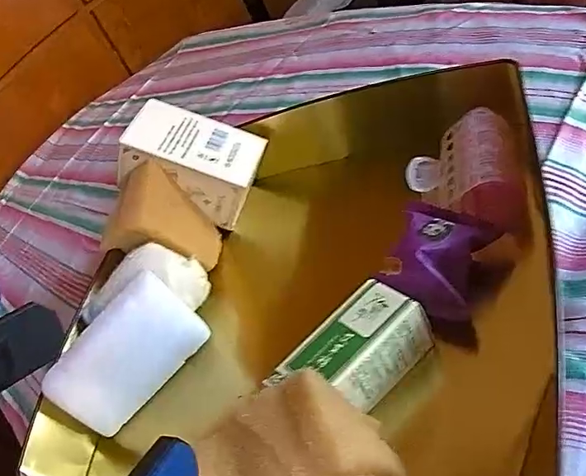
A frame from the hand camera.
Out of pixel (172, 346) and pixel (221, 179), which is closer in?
Pixel (172, 346).

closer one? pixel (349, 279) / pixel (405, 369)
Pixel (405, 369).

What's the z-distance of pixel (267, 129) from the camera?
About 36.7 centimetres.

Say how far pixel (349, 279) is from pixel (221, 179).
About 11.3 centimetres.

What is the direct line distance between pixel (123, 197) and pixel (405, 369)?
About 21.8 centimetres.

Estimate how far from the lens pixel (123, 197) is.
About 33.0 centimetres.

